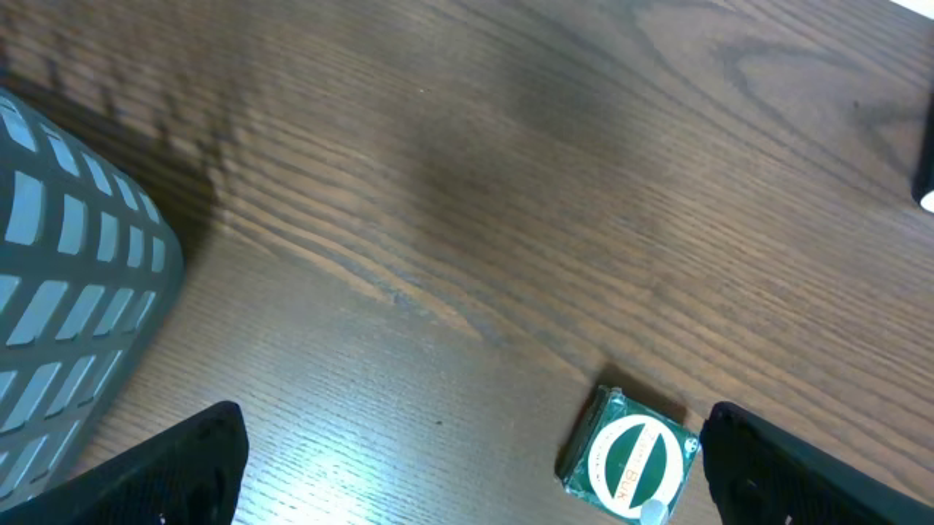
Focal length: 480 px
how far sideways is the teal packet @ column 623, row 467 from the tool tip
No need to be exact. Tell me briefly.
Roughly 9 cm right for the teal packet @ column 623, row 467.

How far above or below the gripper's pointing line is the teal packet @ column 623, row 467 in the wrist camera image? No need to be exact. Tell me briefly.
Just 15 cm down.

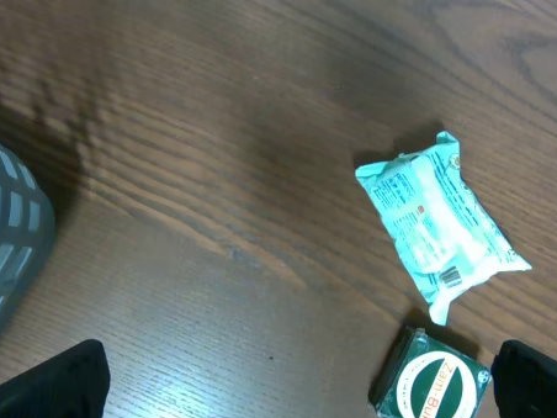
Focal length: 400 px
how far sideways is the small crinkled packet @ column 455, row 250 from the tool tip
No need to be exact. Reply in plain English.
Roughly 11 cm right for the small crinkled packet @ column 455, row 250.

